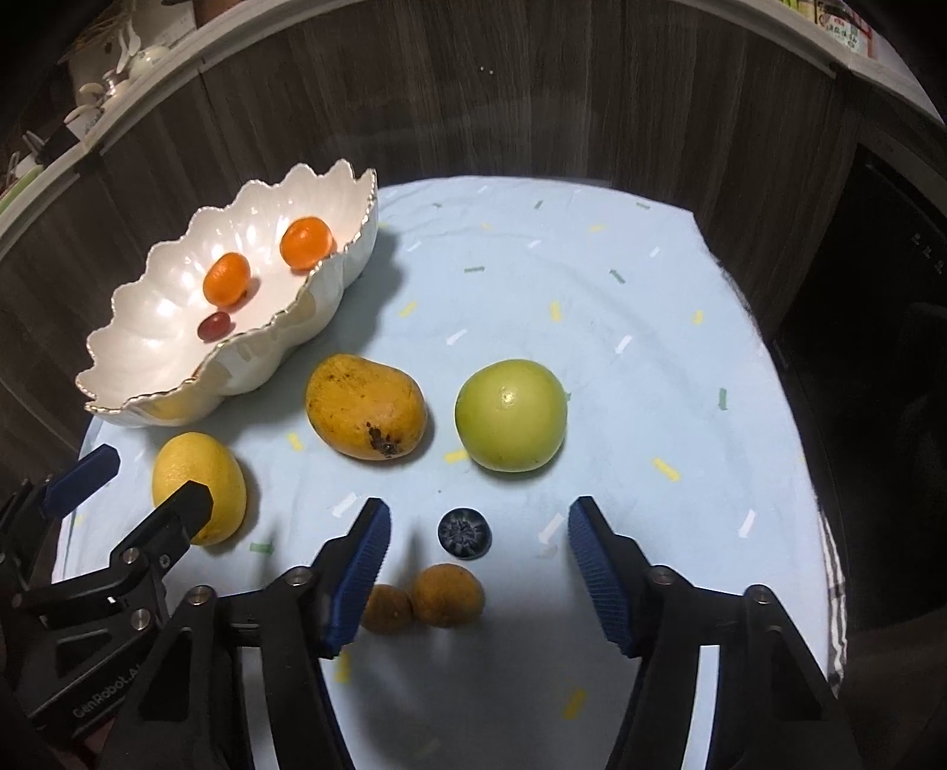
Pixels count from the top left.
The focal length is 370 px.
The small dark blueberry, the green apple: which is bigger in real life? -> green apple
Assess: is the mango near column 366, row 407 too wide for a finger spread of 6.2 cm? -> no
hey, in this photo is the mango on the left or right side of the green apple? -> left
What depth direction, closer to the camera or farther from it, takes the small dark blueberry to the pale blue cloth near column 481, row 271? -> farther
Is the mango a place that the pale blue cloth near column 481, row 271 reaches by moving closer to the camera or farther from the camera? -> closer
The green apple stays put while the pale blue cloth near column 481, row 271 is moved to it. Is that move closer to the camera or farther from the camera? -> closer
